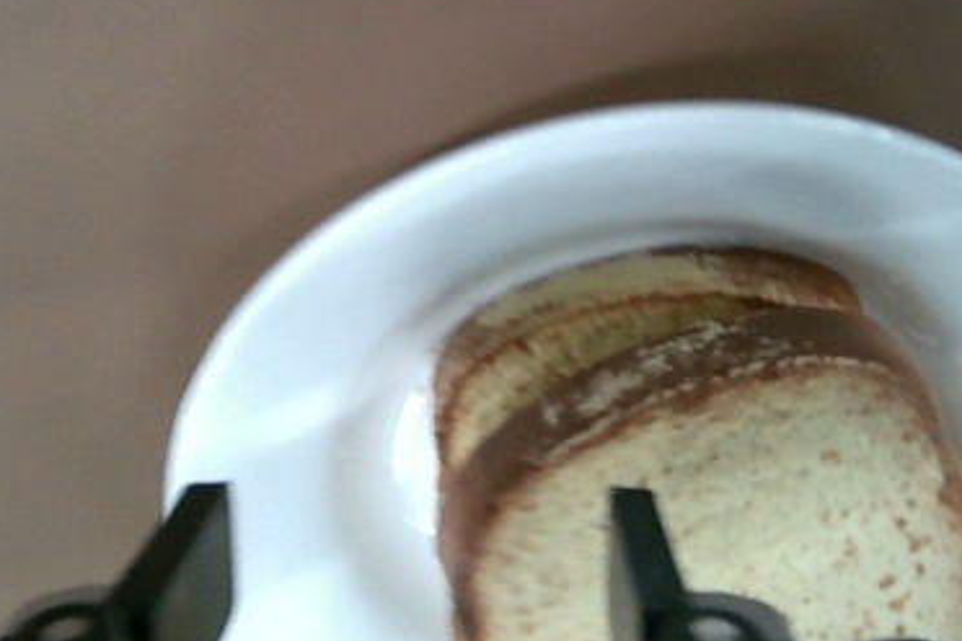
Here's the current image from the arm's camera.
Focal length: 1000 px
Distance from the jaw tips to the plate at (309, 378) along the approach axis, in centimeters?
Around 6.6 cm.
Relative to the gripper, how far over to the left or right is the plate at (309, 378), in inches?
Left by 1.2 in.
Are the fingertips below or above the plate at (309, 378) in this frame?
Below.
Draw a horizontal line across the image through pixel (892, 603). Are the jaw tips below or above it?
Above.
